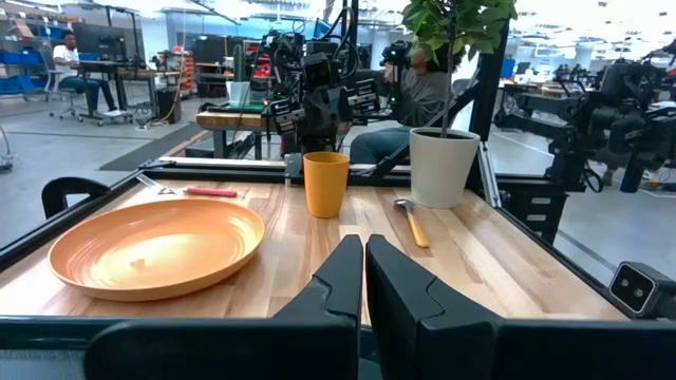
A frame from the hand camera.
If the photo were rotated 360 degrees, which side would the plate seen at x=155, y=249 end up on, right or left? Left
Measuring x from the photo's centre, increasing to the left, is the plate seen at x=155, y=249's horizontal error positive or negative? Positive
